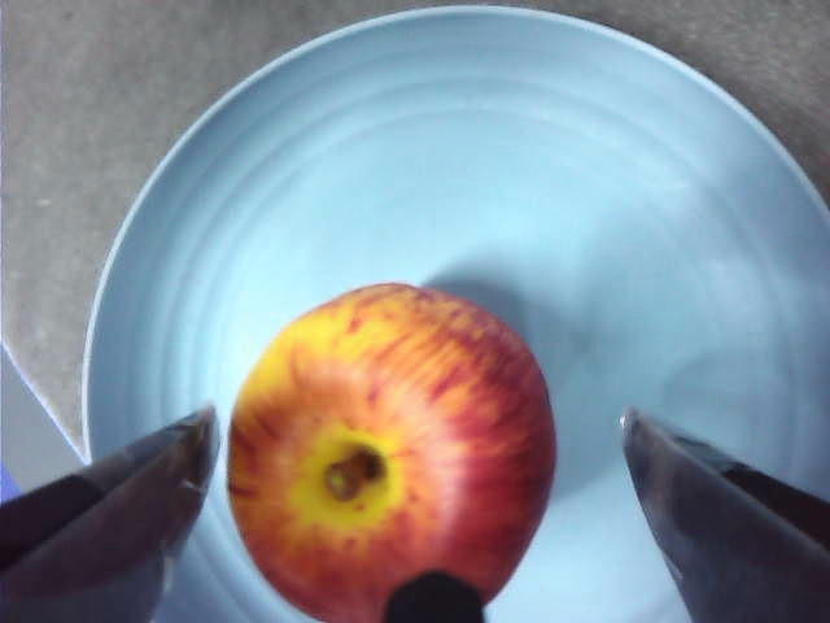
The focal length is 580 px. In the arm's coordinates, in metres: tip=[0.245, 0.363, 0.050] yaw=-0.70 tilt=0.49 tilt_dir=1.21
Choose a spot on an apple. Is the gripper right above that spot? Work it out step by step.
Apple: pixel (393, 441)
Going straight down, the gripper lands at: (424, 422)
Gap right in the image ~ -0.001 m
Gap up in the image ~ -0.001 m
Image right, in the arm's axes = (cos(yaw), sin(yaw)) = (cos(-0.70), sin(-0.70)) = (0.765, -0.644)
Image up, in the arm's axes = (-sin(yaw), cos(yaw)) = (0.644, 0.765)
Move = gap right * image right + gap up * image up = -0.001 * (0.765, -0.644) + (-0.001) * (0.644, 0.765) = (-0.001, 0.000) m
Goal = tip + move = (0.245, 0.363) + (-0.001, 0.000) = (0.244, 0.363) m
Length of the move = sqrt((-0.001)**2 + 0.000**2) = 0.001 m
Lined up (within 0.02 m)? 0.001 < 0.02, so yes
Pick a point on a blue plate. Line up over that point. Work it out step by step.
Blue plate: pixel (528, 162)
Going straight down, the gripper lands at: (424, 422)
Gap right in the image ~ 0.024 m
Gap up in the image ~ 0.068 m
Image right, in the arm's axes = (cos(yaw), sin(yaw)) = (cos(-0.70), sin(-0.70)) = (0.765, -0.644)
Image up, in the arm's axes = (-sin(yaw), cos(yaw)) = (0.644, 0.765)
Move = gap right * image right + gap up * image up = 0.024 * (0.765, -0.644) + 0.068 * (0.644, 0.765) = (0.062, 0.037) m
Goal = tip + move = (0.245, 0.363) + (0.062, 0.037) = (0.307, 0.400) m
Length of the move = sqrt(0.062**2 + 0.037**2) = 0.072 m
Lined up already (within 0.02 m)? 0.072 >= 0.02, so no
